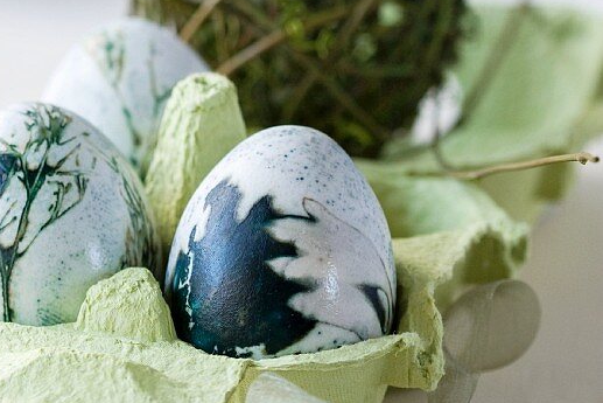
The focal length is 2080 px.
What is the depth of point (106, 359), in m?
0.394
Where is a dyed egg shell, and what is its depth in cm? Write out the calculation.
Pixel: (282, 252)
Opposite edges: (203, 347), (351, 162)
Size in the image = √((351 - 203)² + (347 - 162)²) = 237 px
Physical size ≈ 4.6 cm
Depth = focal length · physical size / size in the image = 2080 · 4.6 / 237 = 40.4 cm
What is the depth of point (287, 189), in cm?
40.3
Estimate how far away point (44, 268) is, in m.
0.409
